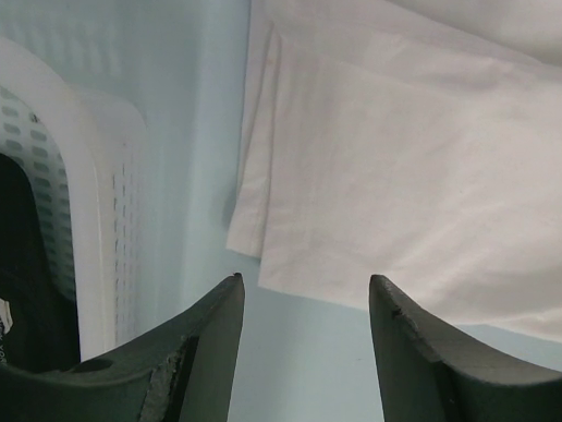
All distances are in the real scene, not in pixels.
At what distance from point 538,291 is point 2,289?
327 millimetres

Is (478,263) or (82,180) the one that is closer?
(82,180)

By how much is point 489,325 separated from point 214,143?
189 millimetres

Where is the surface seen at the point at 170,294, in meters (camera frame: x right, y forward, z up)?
(-0.074, 0.287, -0.056)

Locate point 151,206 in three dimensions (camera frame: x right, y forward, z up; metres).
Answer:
(-0.078, 0.265, 0.002)

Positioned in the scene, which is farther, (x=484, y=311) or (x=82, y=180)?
(x=484, y=311)

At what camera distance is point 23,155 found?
26.0 centimetres

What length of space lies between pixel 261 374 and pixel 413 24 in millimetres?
238

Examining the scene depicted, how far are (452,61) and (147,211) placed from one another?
0.621 ft

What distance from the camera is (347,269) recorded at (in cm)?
24.1

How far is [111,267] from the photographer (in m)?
0.150

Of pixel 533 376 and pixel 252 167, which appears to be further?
pixel 252 167

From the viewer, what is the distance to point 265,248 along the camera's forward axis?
0.248 meters

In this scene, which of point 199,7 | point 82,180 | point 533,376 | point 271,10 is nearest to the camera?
point 533,376

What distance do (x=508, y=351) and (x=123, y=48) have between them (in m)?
0.281

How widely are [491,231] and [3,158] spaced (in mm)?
273

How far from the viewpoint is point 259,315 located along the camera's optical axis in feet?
0.910

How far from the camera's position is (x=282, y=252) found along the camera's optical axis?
9.71 inches

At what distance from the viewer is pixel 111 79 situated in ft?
0.789

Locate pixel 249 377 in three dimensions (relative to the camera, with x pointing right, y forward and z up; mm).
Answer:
(-22, 301, -120)

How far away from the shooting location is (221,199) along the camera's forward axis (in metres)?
0.253

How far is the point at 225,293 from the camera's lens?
0.124m

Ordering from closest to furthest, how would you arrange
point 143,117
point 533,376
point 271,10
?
point 533,376 < point 271,10 < point 143,117
